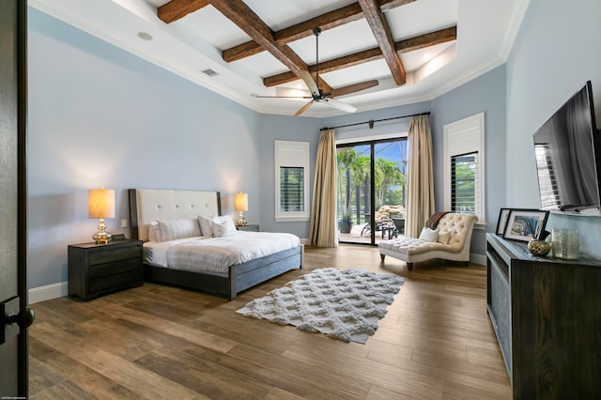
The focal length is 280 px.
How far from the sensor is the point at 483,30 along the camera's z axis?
11.8ft

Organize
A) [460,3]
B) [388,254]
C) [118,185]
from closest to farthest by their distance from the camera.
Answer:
[460,3], [118,185], [388,254]

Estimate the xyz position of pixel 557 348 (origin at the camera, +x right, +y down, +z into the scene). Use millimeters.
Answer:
(1326, 769, 1437)

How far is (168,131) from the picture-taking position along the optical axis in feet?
14.8

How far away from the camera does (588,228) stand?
1753 millimetres

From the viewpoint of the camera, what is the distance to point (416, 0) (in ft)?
10.6

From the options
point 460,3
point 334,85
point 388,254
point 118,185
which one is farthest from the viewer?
point 334,85

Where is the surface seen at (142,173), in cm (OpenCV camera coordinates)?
(-235, -40, 413)

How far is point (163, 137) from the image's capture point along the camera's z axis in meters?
4.44

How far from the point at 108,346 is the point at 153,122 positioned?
325 centimetres

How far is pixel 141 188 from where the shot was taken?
13.5 feet

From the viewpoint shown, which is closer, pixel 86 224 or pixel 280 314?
pixel 280 314

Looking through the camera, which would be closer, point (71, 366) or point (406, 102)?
point (71, 366)

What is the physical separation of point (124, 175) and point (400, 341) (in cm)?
396

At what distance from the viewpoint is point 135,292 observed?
3375 mm

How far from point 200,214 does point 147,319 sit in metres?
2.49

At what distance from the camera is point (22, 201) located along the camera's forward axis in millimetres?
732

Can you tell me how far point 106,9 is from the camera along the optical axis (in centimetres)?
318

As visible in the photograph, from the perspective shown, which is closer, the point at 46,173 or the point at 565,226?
the point at 565,226

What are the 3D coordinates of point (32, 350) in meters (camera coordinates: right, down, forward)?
(-1.97, 1.11, 2.05)

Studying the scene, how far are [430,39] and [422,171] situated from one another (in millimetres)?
2408

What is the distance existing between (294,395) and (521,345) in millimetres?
1272

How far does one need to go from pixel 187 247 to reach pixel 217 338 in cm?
148
